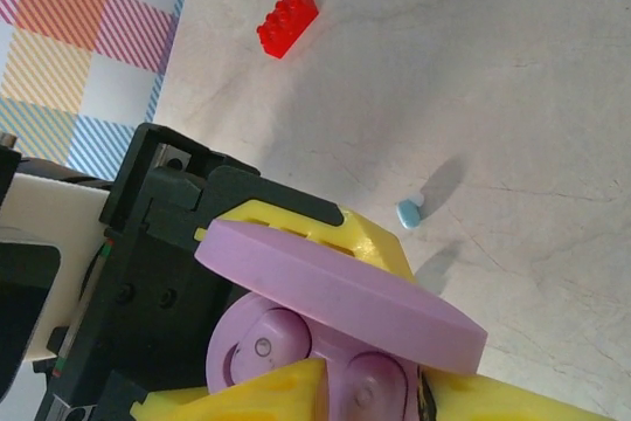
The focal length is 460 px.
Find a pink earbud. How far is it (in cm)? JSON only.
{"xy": [375, 386], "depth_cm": 9.6}
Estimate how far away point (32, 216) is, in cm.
11.9
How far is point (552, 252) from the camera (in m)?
0.271
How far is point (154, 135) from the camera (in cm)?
14.1
